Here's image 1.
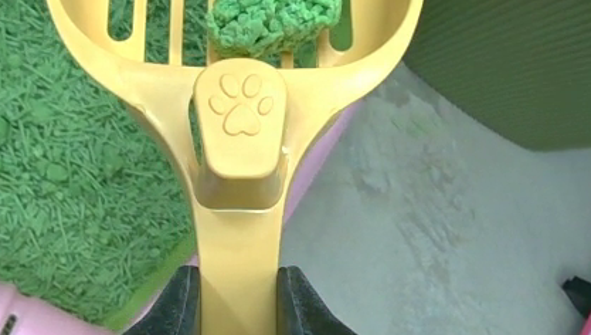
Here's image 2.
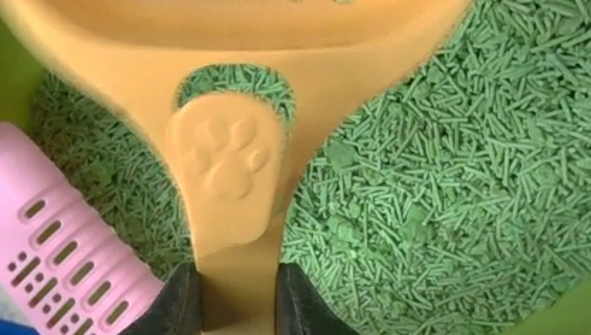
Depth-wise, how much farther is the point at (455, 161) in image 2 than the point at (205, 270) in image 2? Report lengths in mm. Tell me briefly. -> 125 mm farther.
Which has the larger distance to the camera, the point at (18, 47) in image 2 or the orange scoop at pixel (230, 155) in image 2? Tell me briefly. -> I think the point at (18, 47) in image 2.
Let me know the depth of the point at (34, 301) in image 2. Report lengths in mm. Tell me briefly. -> 283 mm.
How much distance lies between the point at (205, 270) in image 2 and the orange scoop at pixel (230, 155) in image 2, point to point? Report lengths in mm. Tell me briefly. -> I get 27 mm.
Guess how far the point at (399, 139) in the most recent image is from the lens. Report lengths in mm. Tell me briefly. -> Roughly 265 mm from the viewpoint.
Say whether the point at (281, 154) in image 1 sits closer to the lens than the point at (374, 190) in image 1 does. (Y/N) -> Y
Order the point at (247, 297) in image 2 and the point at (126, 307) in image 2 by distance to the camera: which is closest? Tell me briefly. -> The point at (247, 297) in image 2, by the look of it.
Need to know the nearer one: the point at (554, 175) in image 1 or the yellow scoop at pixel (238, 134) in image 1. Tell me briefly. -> the yellow scoop at pixel (238, 134) in image 1
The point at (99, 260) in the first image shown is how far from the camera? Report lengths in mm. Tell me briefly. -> Around 325 mm.
